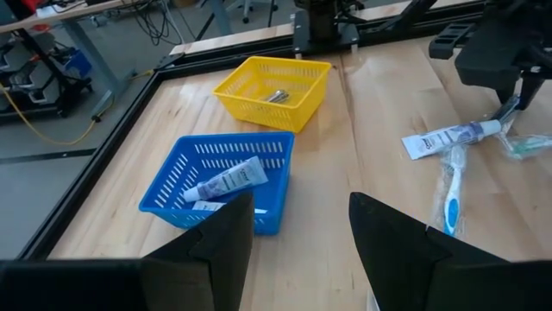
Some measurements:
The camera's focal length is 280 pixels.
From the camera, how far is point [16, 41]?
~86.4 in
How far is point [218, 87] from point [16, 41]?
~109.2 in
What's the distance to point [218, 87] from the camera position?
~16.9 in
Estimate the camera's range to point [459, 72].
~10.6 in
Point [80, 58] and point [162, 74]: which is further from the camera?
Point [80, 58]
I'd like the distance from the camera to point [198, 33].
~109.9 in
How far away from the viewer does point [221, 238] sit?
~2.7 in
